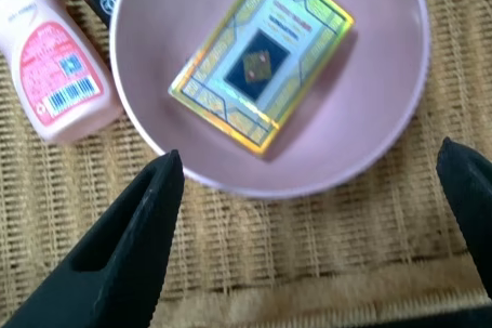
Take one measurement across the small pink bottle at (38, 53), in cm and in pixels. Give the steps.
Real span ~ 4.5 cm
Endpoints: (10, 69), (80, 31)
Apparent span = sqrt((80 - 10)**2 + (69 - 31)**2) = 80 px
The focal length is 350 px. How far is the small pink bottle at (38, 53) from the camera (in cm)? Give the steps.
Distance = focal length * real span / apparent span = 350 * 4.5 / 80 = 19.7 cm
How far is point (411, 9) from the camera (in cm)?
16.5
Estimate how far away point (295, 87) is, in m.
0.197
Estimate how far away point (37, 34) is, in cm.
20.1
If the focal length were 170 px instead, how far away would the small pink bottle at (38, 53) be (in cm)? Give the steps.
Distance = focal length * real span / apparent span = 170 * 4.5 / 80 = 9.6 cm
